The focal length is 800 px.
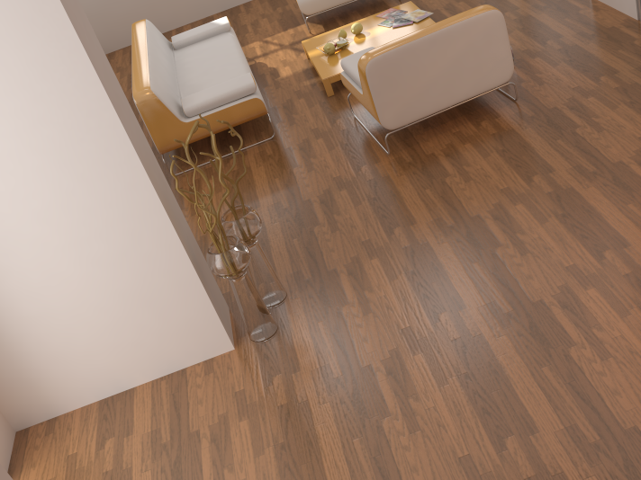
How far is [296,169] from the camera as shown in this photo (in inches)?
205

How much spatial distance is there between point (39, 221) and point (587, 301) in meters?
2.33

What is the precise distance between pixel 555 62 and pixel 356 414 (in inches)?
124

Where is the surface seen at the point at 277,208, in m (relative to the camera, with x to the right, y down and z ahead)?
(-0.26, -0.20, 4.88)

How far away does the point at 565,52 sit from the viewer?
5.40m

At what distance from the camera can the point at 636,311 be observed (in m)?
3.24

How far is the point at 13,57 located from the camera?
9.89ft

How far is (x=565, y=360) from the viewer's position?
3.15 m

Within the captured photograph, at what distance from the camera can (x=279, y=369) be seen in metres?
3.65

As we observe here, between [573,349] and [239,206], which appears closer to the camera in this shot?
[573,349]

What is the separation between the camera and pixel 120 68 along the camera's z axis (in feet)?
27.3

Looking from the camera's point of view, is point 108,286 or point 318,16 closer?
point 108,286

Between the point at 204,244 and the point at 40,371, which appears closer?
the point at 40,371

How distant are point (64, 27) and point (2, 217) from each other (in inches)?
33.7

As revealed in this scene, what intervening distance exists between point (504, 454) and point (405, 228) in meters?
1.63

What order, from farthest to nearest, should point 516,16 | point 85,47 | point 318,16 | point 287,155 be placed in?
point 318,16, point 516,16, point 287,155, point 85,47

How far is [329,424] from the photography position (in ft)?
10.7

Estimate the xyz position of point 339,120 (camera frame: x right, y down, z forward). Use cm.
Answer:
(14, -85, 563)

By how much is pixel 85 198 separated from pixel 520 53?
11.4ft

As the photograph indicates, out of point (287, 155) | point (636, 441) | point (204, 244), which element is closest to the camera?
point (636, 441)

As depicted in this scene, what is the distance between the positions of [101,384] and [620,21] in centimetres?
421

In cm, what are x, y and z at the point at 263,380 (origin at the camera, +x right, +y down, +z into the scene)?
(-26, 64, 362)

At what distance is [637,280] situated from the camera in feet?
11.1
